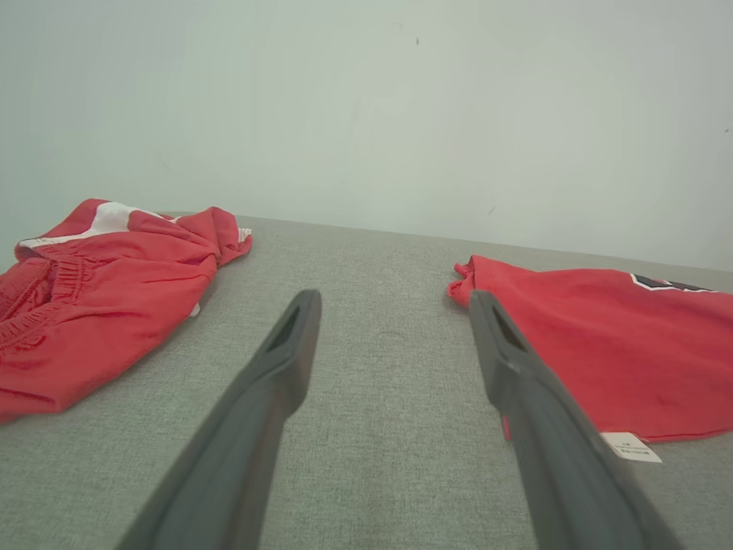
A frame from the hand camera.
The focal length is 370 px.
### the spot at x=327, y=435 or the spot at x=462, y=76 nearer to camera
spot at x=327, y=435

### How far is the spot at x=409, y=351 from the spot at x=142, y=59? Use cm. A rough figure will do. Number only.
63

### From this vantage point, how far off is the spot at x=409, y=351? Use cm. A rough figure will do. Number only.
28

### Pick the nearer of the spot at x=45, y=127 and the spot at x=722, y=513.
spot at x=722, y=513

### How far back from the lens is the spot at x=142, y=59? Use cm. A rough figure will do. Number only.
59

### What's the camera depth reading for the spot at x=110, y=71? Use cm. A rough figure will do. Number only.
60

